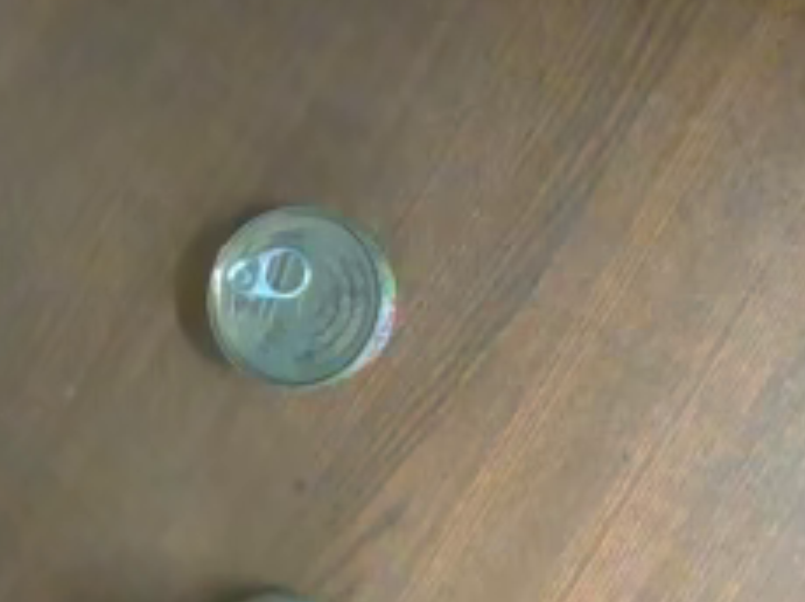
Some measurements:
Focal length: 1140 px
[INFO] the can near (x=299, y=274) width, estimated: 7.9 centimetres
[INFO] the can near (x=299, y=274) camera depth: 47.6 centimetres
